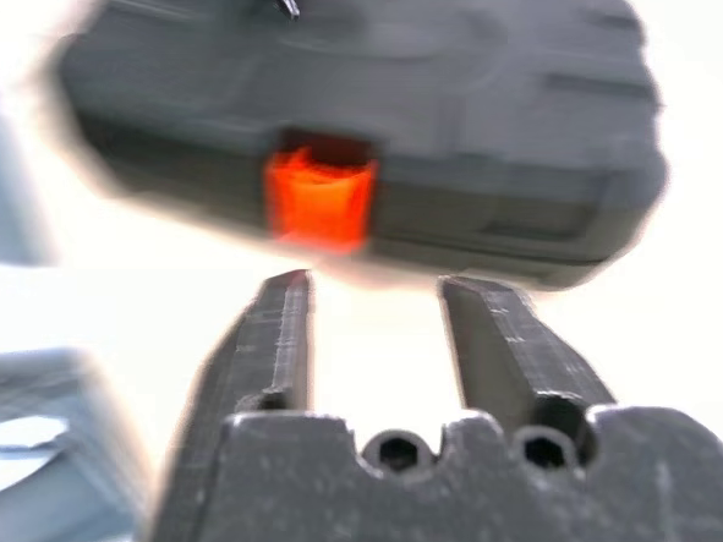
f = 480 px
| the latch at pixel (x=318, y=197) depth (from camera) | 163 mm. |
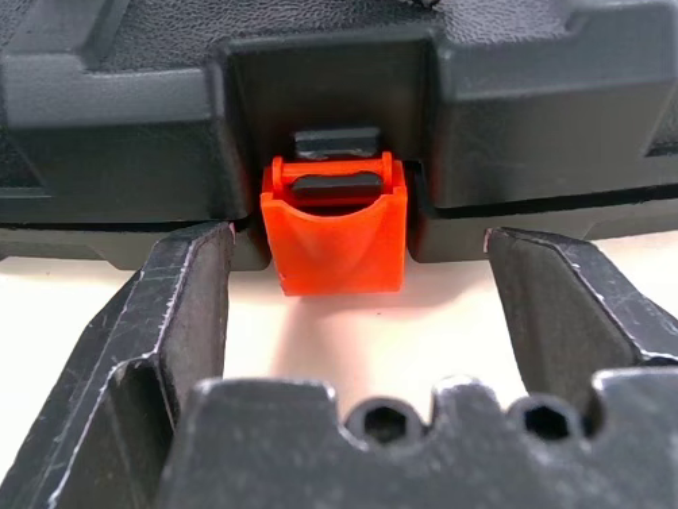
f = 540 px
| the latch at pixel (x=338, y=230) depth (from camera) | 102 mm. |
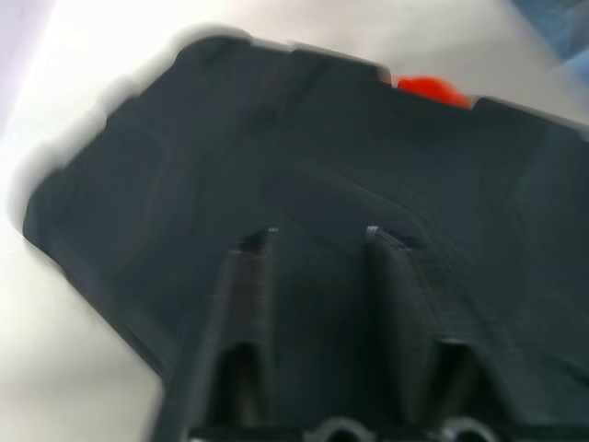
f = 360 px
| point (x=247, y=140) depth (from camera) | 122 mm. |
